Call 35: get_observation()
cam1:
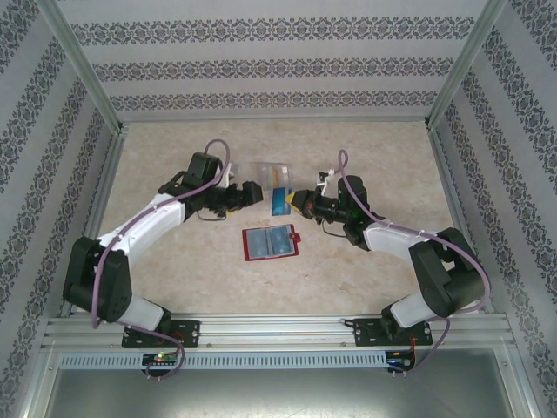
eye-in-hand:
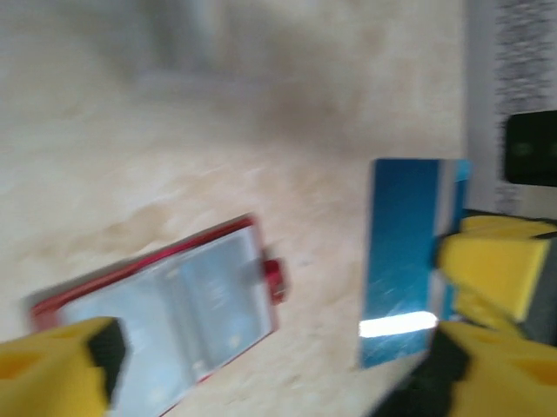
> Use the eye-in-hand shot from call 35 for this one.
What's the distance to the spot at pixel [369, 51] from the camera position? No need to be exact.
I'd say 38 cm.
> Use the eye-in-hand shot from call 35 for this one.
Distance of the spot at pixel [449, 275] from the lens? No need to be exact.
I'd estimate 15 cm.
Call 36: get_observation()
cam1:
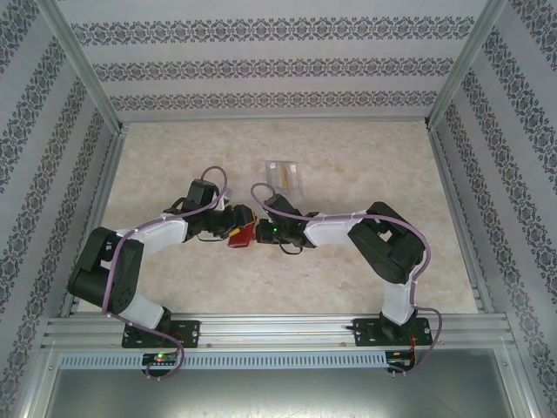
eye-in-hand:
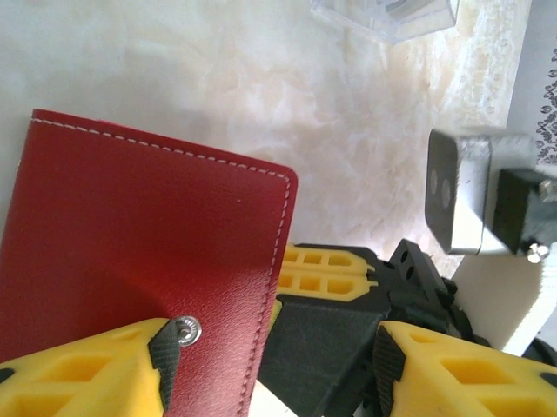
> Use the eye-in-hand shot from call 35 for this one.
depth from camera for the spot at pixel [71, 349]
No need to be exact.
Depth: 7 cm.
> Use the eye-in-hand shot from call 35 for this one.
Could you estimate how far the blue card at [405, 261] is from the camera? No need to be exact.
Looks like 14 cm.
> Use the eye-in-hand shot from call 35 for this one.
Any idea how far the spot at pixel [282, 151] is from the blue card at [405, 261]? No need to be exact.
It's about 18 cm.
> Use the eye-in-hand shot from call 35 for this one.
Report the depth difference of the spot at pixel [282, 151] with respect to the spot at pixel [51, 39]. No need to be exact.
About 12 cm.
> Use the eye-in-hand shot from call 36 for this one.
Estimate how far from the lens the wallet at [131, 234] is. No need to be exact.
Around 9 cm.
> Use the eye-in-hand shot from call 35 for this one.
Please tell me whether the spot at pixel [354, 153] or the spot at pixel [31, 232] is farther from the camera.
I'd go with the spot at pixel [354, 153].
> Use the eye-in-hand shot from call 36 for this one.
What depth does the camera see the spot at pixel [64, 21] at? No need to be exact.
Estimated at 10 cm.
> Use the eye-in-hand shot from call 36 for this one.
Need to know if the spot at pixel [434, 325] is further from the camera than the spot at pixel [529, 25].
No.
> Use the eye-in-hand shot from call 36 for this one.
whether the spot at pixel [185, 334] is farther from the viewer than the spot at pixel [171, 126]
No.
